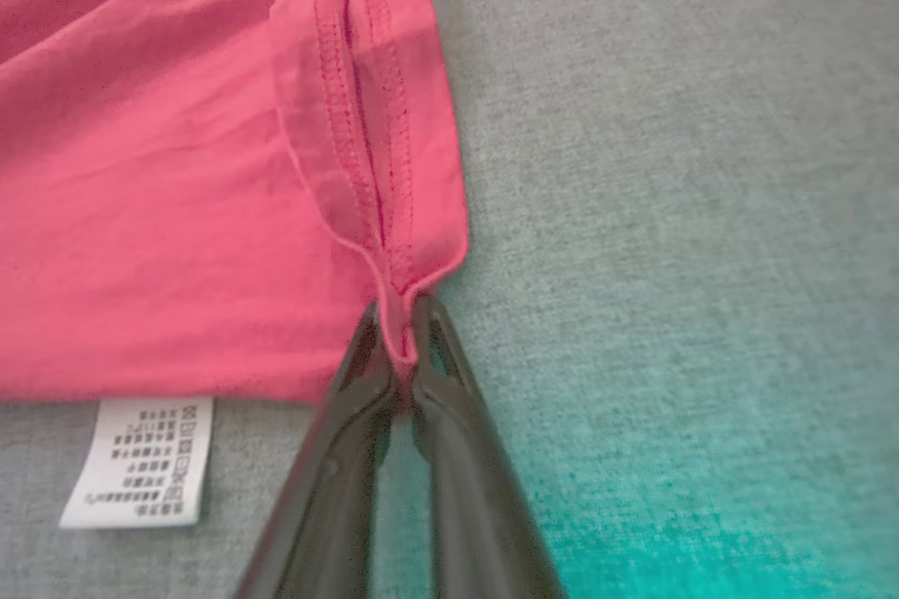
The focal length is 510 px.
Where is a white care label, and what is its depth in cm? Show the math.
Location: (135, 457)
Edges: (136, 400), (138, 528)
Span in pixels = √((138 − 136)² + (528 − 400)²) = 128 px
Real span ≈ 2.4 cm
Depth = focal length × real span / span in pixels = 510 × 2.4 / 128 = 9.6 cm
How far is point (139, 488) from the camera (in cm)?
9.4
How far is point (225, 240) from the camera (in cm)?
11.5
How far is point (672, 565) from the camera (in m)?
0.074
